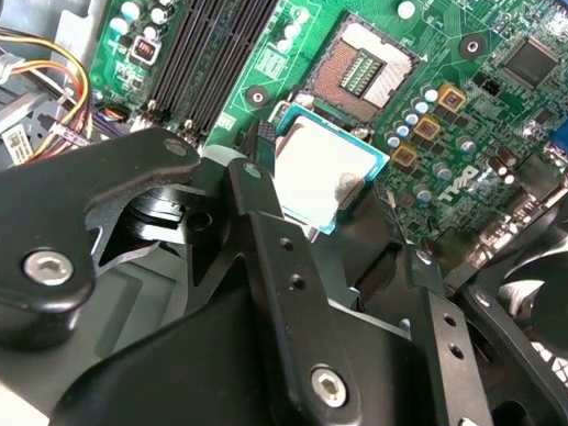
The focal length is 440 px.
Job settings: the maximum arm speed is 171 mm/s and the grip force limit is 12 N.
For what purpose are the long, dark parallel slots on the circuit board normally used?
Holding memory modules

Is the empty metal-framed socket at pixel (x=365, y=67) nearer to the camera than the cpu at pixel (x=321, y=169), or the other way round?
cpu

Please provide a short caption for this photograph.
A black robotic gripper works above a green computer circuit board.

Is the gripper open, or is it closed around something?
Closed around an object

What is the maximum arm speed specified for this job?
171 mm/s

